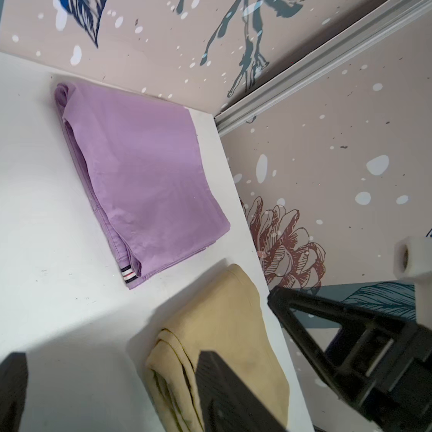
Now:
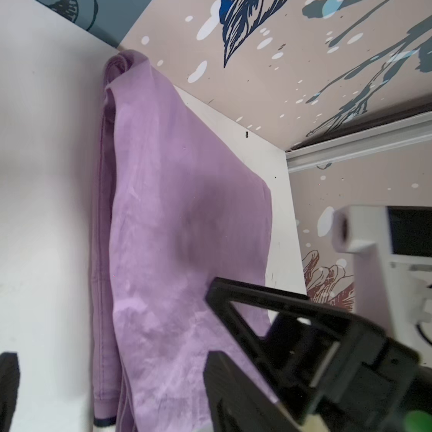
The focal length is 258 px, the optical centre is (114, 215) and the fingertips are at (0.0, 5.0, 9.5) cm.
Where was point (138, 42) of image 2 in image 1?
[10, 41]
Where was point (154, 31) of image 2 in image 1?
[20, 30]
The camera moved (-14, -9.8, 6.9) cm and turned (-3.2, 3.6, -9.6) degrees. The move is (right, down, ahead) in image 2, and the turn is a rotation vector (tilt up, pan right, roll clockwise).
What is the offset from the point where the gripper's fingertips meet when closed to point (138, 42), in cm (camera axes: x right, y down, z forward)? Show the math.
In image 1: (10, 41)
Lens distortion: small
Corrected for the turn = (10, 41) rotated by (3.2, -3.6, 9.6) degrees = (20, -3)
Shift in x = 20 - 138 = -118 px
Pixels from centre = 20 - 114 = -94 px
Depth = (focal length * move right - pixels from centre * move ahead) / shift = (258 * (-14) - (-94) * 6.9) / (-118) = (-3612 - (-648.6)) / (-118) = -2963.4 / (-118) = 25.1 cm
Right of the camera ≈ 2.4 cm
Down from the camera ≈ -15.8 cm
From the fingertips = (right, down, depth) - fingertips = (2.4, -15.8, 25.1) - (0.0, 5.0, 9.5) = (2.4, -20.8, 15.6) cm
Between the fingers? no
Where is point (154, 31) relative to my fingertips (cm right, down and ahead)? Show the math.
In image 1: (20, 30)
Lens distortion: small
Corrected for the turn = (20, 30) rotated by (3.2, -3.6, 9.6) degrees = (33, -13)
Shift in x = 33 - 154 = -121 px
Pixels from centre = 33 - 114 = -81 px
Depth = (focal length * move right - pixels from centre * move ahead) / shift = (258 * (-14) - (-81) * 6.9) / (-121) = (-3612 - (-558.9)) / (-121) = -3053.1 / (-121) = 25.2 cm
Right of the camera ≈ 4.0 cm
Down from the camera ≈ -16.9 cm
From the fingertips = (right, down, depth) - fingertips = (4.0, -16.9, 25.2) - (0.0, 5.0, 9.5) = (4.0, -21.9, 15.7) cm
Between the fingers? no
